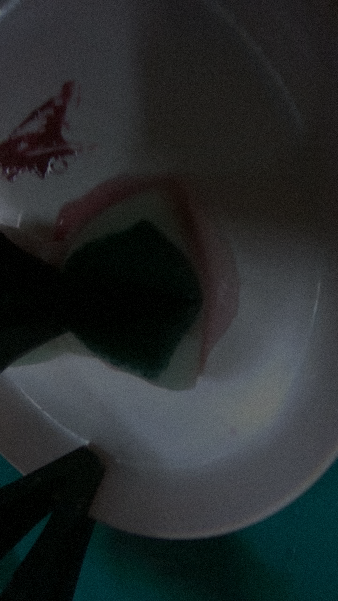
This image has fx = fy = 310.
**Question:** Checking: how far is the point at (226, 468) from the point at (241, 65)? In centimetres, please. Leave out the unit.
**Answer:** 11.3

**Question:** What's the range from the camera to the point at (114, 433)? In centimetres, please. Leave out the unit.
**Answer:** 12.4

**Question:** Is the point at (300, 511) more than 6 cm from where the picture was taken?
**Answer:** yes

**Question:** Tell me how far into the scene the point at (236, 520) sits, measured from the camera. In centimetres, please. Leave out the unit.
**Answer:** 10.3

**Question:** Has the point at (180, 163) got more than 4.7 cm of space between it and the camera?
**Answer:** yes

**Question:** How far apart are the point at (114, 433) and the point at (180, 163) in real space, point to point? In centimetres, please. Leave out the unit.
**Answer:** 10.4

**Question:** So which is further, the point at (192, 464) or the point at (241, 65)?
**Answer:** point at (192, 464)

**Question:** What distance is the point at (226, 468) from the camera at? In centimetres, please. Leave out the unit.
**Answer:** 10.0

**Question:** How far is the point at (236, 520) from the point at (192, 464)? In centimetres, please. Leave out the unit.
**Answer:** 2.3

